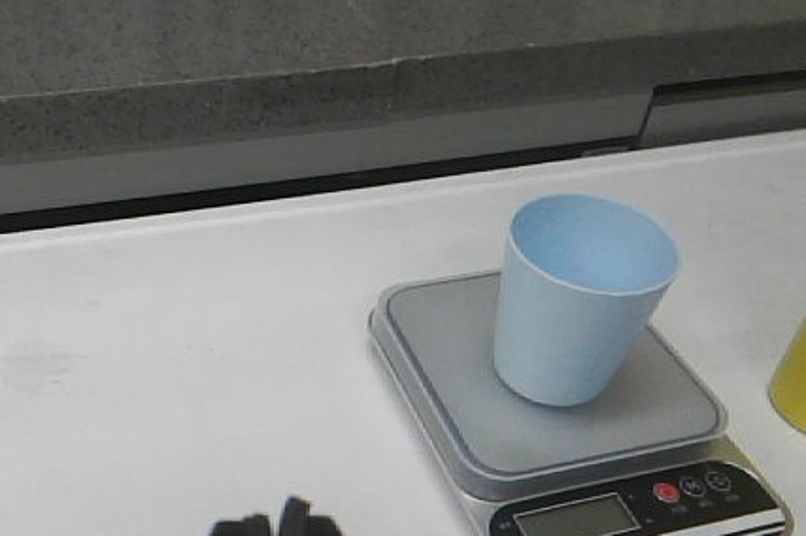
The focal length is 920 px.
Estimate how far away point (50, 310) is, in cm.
55.5
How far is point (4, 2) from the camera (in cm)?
64.0
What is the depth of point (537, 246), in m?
0.449
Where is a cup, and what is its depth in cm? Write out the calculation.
Pixel: (591, 263)
Edges: (521, 393), (617, 202)
Size in the image = √((617 − 521)² + (393 − 202)²) = 214 px
Real size ≈ 10.0 cm
Distance from the camera = focal length × real size ÷ size in the image = 920 × 10.0 ÷ 214 = 43.0 cm
